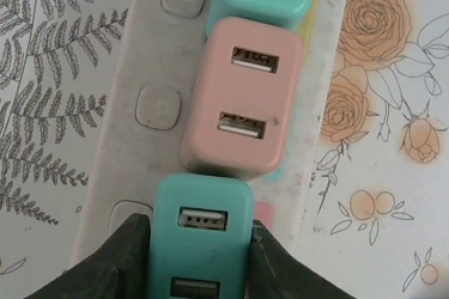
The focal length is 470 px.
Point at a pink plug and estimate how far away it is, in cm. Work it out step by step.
Location: (232, 96)
Opposite edges: (228, 170), (259, 23)
Size in pixels = sqrt((259 - 228)^2 + (170 - 23)^2) = 150 px
Real size: about 4.1 cm
Depth = focal length * real size / size in pixels = 470 * 4.1 / 150 = 12.8 cm
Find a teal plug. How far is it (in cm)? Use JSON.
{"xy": [196, 268], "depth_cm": 12.0}
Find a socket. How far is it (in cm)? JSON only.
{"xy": [155, 37], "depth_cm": 16.8}
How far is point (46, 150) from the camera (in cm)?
19.3
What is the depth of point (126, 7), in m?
0.198
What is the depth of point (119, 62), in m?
0.167
